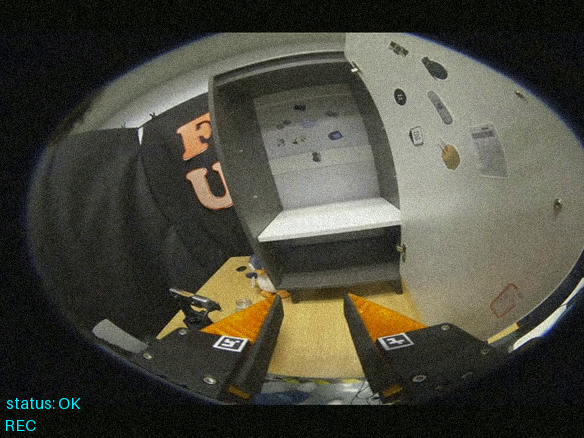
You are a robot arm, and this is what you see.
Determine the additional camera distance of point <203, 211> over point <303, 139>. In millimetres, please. 379 mm
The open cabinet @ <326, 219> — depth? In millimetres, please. 592 mm
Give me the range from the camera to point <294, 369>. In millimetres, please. 342 mm
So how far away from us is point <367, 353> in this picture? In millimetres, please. 67 mm
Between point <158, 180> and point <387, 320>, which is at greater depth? point <158, 180>
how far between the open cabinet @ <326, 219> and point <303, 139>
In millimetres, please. 384 mm
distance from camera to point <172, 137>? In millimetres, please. 933 mm
